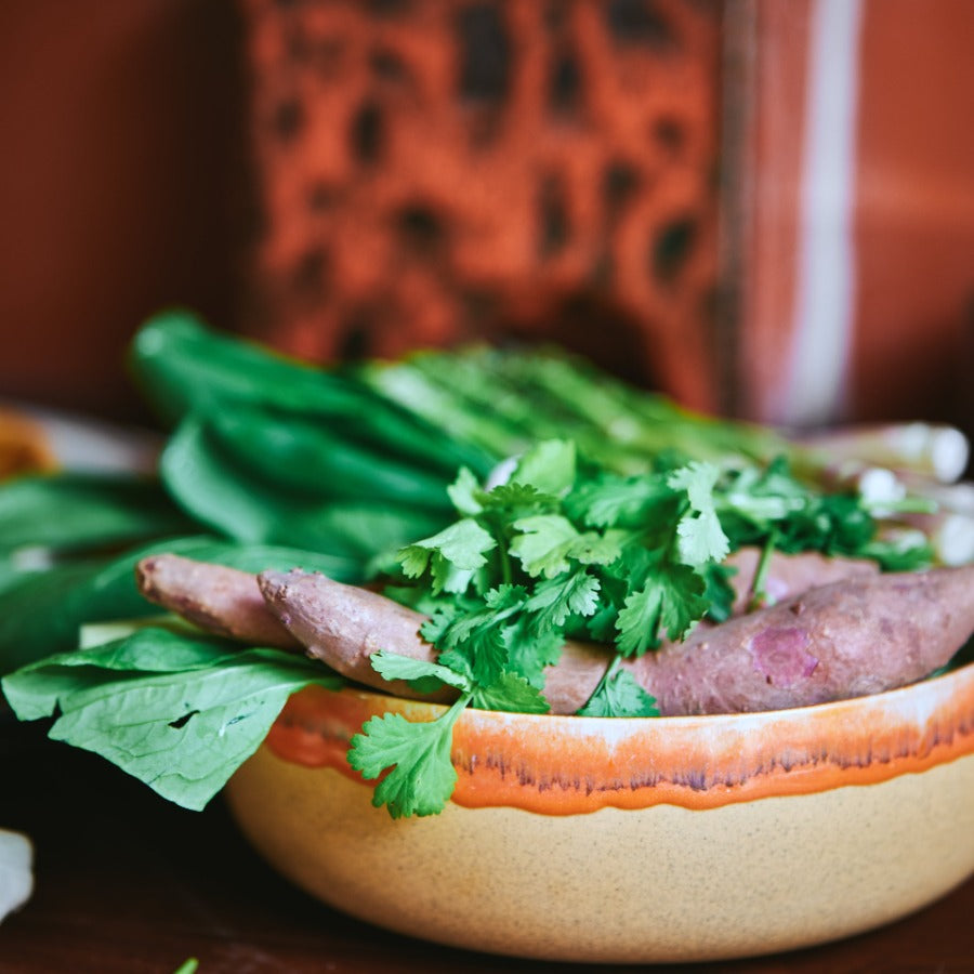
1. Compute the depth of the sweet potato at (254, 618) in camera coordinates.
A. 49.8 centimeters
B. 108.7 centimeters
A. 49.8 centimeters
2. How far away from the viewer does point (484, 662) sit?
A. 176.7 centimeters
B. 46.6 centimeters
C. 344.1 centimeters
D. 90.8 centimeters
B. 46.6 centimeters
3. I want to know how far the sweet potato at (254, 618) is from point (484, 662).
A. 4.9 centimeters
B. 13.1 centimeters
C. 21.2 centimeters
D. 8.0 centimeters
D. 8.0 centimeters
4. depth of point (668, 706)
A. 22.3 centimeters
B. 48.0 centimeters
B. 48.0 centimeters
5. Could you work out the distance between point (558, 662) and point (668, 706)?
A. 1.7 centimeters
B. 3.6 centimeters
B. 3.6 centimeters
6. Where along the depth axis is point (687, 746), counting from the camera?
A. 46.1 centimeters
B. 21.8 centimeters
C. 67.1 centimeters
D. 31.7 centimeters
A. 46.1 centimeters
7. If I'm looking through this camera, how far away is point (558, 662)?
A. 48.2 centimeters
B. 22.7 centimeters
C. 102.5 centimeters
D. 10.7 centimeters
A. 48.2 centimeters
